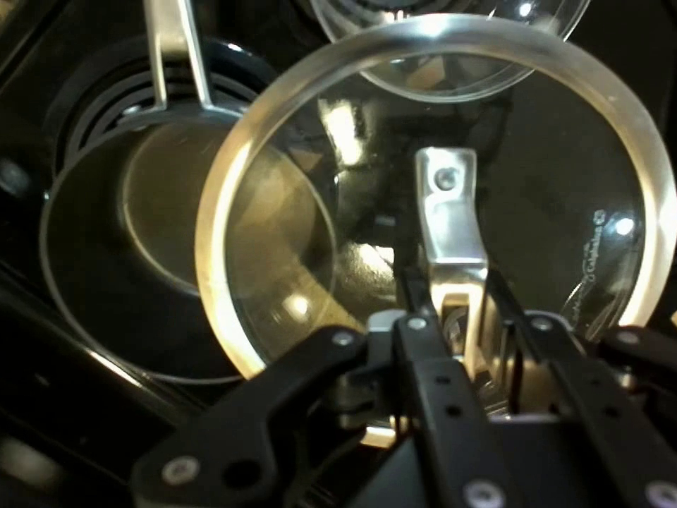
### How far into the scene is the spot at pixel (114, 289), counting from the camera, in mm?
Around 377 mm

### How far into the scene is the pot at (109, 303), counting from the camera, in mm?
Around 369 mm

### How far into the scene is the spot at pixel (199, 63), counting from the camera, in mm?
Around 293 mm

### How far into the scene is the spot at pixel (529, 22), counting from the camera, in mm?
Around 374 mm

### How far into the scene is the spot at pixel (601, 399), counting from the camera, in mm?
Around 91 mm

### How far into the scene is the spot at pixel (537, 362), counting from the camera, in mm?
Around 117 mm

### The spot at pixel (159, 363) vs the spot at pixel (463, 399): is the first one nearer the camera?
No

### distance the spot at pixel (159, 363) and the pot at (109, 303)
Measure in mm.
Around 57 mm

